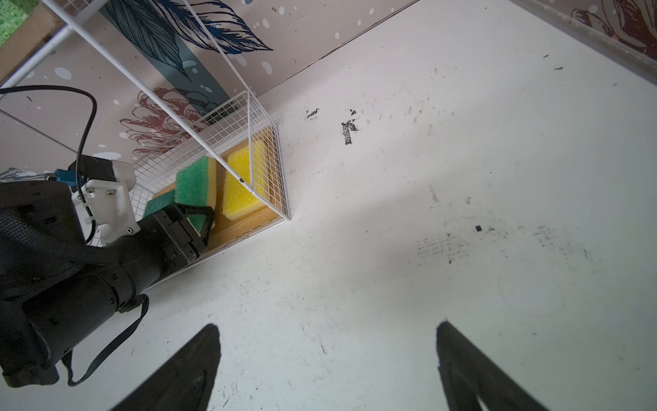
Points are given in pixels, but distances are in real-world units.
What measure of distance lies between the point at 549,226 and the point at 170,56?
0.65 meters

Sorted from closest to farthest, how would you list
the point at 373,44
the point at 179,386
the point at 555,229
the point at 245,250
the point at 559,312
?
the point at 179,386
the point at 559,312
the point at 555,229
the point at 245,250
the point at 373,44

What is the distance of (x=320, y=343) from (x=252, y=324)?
3.59 inches

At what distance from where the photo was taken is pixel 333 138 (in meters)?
0.36

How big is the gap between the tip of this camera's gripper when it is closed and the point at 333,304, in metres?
0.16

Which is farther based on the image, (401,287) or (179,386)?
(401,287)

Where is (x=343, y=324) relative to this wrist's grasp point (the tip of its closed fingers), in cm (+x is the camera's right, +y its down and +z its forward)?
(1.7, 6.6, 14.1)

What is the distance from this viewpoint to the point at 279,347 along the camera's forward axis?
0.25m

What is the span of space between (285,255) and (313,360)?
0.378 feet

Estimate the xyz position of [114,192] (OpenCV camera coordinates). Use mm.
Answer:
(-238, -10, 256)

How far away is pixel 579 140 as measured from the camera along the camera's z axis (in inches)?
8.81

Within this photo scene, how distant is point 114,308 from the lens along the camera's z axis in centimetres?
20.7

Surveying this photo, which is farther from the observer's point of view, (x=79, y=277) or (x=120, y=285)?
(x=120, y=285)

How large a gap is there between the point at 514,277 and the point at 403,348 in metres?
0.11

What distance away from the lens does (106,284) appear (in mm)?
202

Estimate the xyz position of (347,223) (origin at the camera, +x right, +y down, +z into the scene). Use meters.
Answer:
(0.024, 0.024, 0.284)

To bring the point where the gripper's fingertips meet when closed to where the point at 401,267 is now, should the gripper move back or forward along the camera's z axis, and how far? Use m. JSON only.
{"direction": "forward", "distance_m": 0.143}

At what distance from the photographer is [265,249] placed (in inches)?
12.47

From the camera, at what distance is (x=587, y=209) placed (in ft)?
0.65

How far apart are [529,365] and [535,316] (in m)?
0.03

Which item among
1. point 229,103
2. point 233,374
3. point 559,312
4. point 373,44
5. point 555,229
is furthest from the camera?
point 229,103

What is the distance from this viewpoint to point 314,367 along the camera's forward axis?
0.23 metres

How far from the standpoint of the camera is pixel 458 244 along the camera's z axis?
22.6 cm

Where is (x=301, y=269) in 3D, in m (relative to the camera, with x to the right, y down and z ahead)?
(-0.032, 0.076, 0.281)

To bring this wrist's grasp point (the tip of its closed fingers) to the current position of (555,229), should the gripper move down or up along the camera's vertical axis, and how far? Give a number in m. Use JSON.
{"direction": "up", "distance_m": 0.028}

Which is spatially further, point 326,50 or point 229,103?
point 229,103

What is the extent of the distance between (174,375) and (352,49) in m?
0.51
